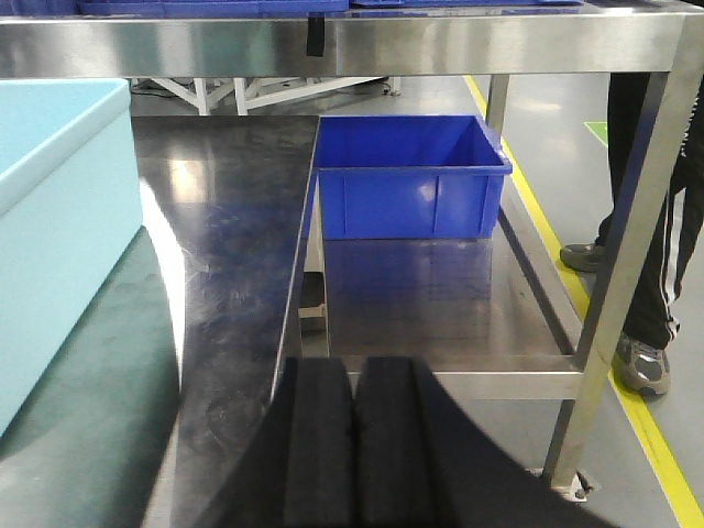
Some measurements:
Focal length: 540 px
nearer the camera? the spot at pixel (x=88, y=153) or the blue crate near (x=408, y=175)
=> The spot at pixel (x=88, y=153), it seems.
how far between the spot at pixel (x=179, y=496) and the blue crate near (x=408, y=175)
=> My estimate is 36.6in.
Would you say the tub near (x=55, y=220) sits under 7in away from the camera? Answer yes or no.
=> no
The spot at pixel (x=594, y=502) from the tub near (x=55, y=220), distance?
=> I'd say 44.3in.
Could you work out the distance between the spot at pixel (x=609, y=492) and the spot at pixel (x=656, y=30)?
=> It comes to 35.7in.
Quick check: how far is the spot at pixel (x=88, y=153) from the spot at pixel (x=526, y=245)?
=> Estimated: 37.3in.
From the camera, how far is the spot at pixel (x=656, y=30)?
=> Looks like 21.8in.
